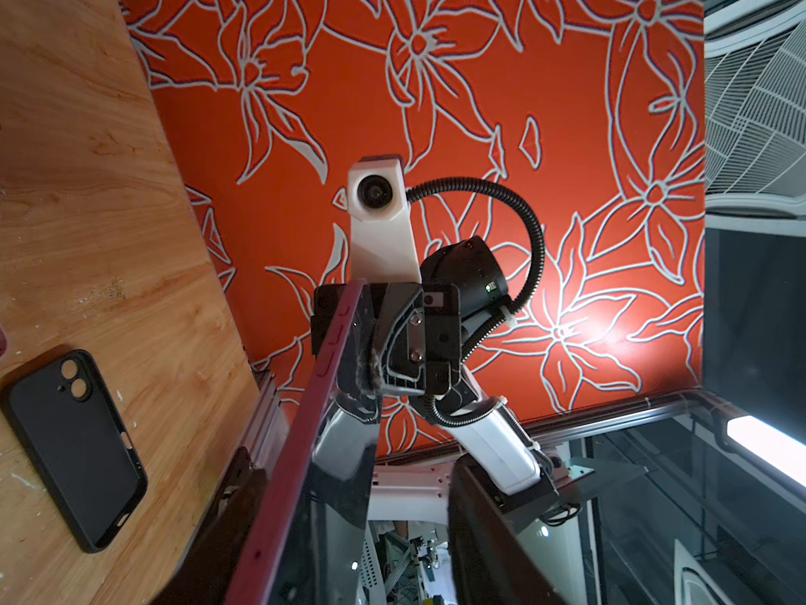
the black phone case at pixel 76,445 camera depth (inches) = 11
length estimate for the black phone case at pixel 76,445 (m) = 0.15
